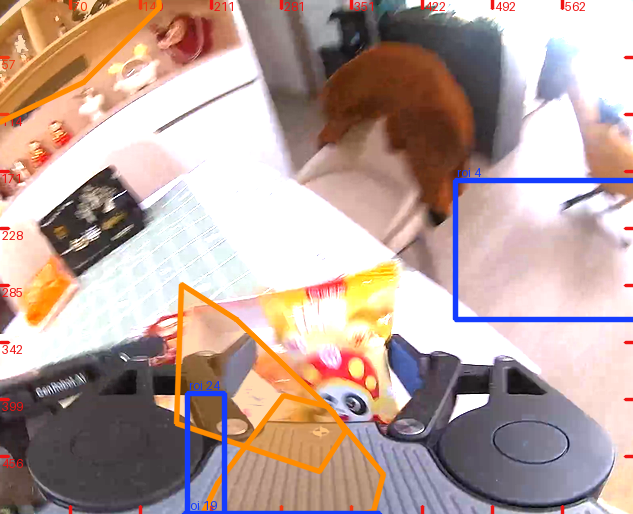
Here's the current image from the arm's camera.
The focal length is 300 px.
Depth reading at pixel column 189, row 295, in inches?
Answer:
about 16.0in
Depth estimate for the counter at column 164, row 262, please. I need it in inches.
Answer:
about 18.5in
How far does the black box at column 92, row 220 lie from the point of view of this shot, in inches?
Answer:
about 19.5in
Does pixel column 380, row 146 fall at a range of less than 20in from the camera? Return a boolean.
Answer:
false
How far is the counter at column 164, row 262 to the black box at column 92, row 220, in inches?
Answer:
about 8.9in
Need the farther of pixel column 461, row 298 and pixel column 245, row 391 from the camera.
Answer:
pixel column 461, row 298
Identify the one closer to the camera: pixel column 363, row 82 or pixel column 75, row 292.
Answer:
pixel column 75, row 292
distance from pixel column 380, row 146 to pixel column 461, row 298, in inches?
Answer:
about 28.3in
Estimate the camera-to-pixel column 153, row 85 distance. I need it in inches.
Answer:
about 40.5in
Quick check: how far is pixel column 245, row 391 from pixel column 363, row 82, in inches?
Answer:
about 34.6in
